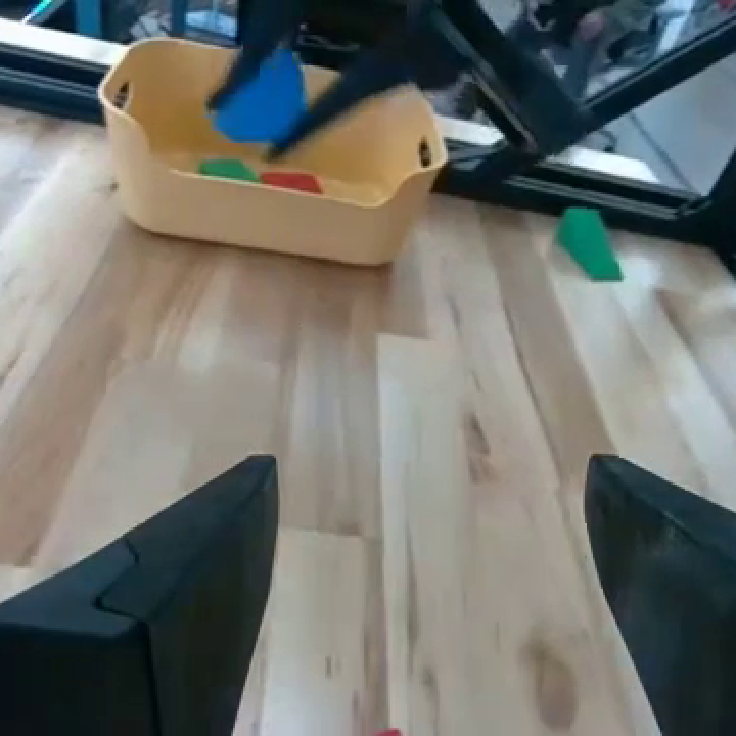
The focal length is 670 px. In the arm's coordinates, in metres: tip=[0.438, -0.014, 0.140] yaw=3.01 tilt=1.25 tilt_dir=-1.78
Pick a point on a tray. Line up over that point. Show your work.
Tray: pixel (336, 213)
Going straight down, the gripper lands: below the picture
Offset right in the picture ≈ -0.016 m
Offset up in the picture ≈ 0.294 m
Picture right, in the arm's axes = (cos(yaw), sin(yaw)) = (cos(3.01), sin(3.01)) = (-0.991, 0.131)
Picture up, in the arm's axes = (-sin(yaw), cos(yaw)) = (-0.131, -0.991)
Move = offset right × picture right + offset up × picture up = -0.016 × (-0.991, 0.131) + 0.294 × (-0.131, -0.991) = (-0.023, -0.293) m
New position = tip + move = (0.438, -0.014) + (-0.023, -0.293) = (0.415, -0.307) m
Distance to move = √((-0.023)² + (-0.293)²) = 0.294 m
Lined up to begin with (within 0.02 m)? 0.294 ≥ 0.02, so no
